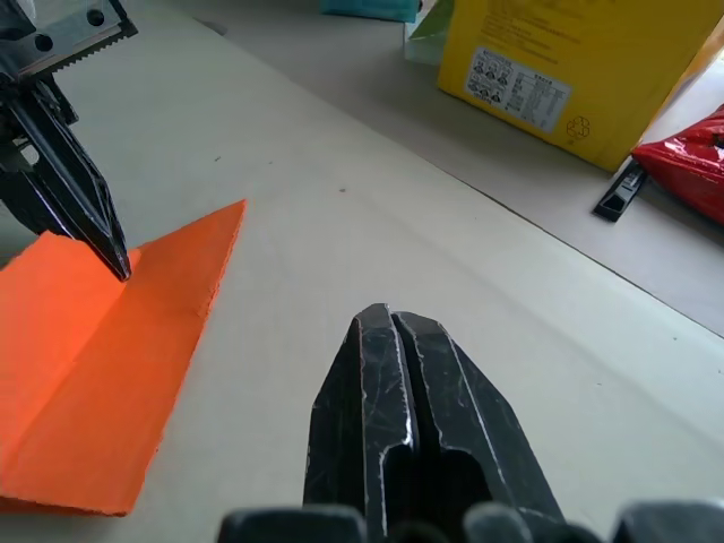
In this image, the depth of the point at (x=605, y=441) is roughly 165 mm.
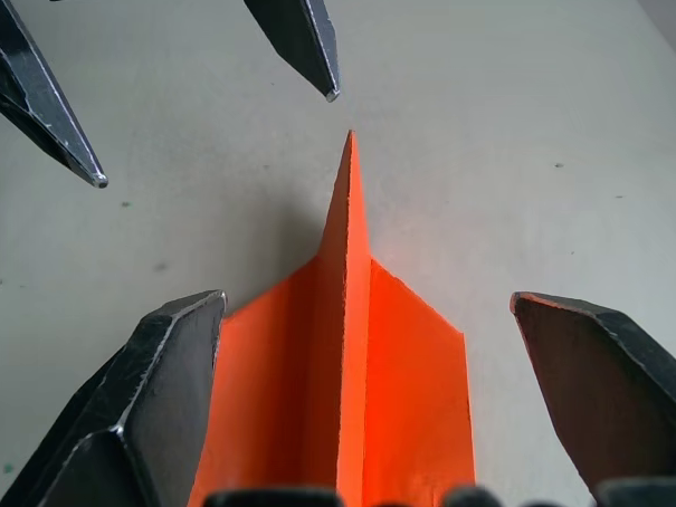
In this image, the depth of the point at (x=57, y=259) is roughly 181 mm.
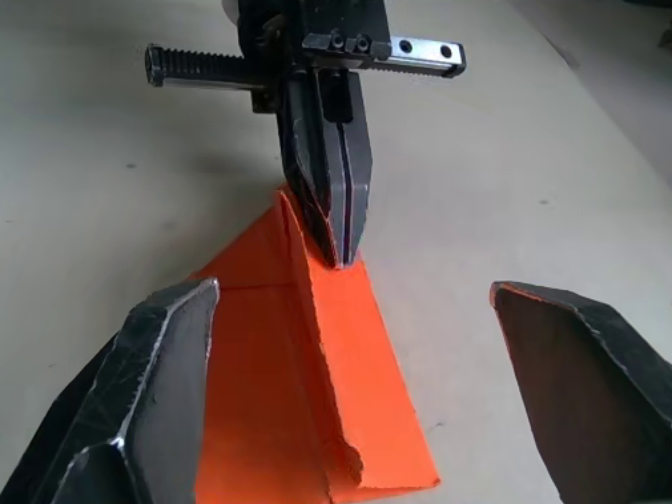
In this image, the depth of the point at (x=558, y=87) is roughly 356 mm.
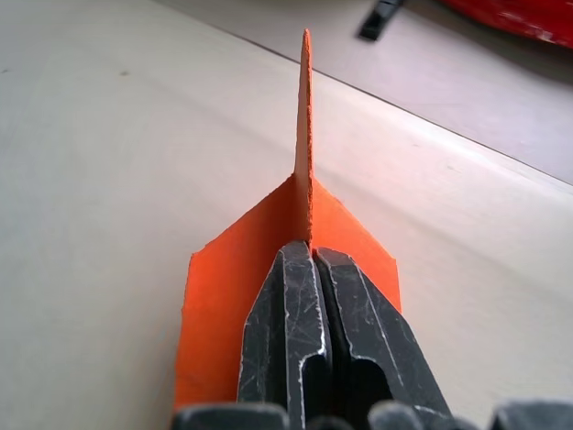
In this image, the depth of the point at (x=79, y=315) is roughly 159 mm.
